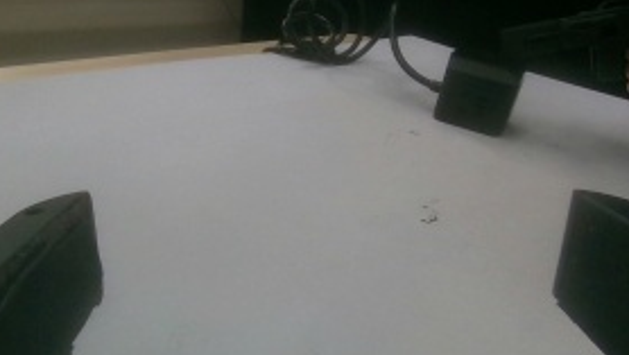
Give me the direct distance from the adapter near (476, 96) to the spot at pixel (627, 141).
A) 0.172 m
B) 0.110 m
A
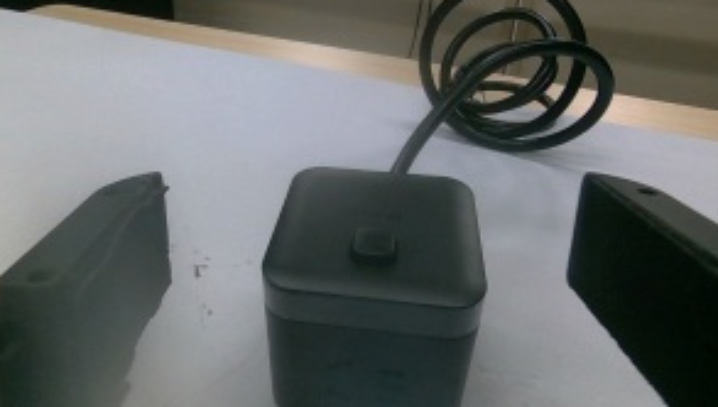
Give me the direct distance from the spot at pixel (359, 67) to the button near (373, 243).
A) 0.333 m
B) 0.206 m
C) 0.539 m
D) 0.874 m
A
